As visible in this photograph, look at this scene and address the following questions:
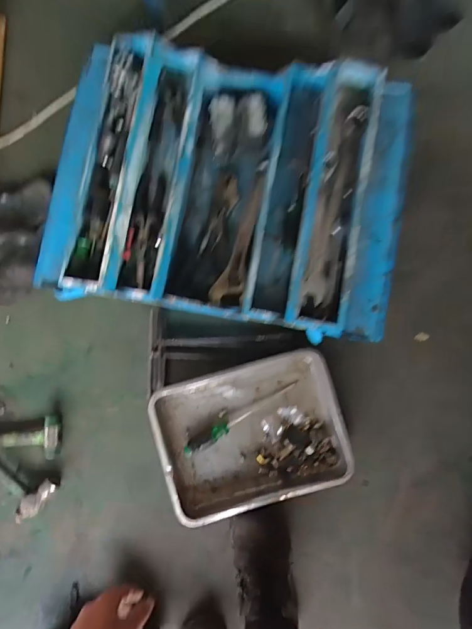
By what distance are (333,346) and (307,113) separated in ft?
1.630

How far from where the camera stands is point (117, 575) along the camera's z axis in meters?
0.862

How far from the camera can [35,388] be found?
35.08 inches

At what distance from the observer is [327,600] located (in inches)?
32.48

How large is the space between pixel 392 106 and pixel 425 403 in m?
0.634

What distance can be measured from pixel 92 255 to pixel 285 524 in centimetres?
69.1

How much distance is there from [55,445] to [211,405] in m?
0.354

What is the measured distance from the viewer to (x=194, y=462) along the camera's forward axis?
2.869 ft

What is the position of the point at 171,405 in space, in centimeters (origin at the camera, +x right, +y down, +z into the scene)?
(-14.5, 20.3, 86.2)

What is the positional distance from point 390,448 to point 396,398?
111mm

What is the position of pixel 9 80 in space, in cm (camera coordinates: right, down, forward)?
(-56.4, -58.4, 96.5)

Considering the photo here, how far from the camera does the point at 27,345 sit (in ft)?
2.960

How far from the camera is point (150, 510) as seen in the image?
873 millimetres

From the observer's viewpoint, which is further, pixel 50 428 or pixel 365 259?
pixel 50 428

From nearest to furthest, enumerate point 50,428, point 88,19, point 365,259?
point 365,259, point 50,428, point 88,19

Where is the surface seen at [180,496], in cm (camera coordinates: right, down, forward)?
(-12.2, 40.0, 85.0)

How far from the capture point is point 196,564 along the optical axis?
0.848 m

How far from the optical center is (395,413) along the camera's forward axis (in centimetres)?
86.1

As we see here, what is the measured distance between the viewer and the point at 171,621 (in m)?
0.832

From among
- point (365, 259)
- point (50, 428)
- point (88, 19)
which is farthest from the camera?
point (88, 19)

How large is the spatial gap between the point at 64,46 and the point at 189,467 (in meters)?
1.152

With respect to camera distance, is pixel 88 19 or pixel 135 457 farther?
pixel 88 19
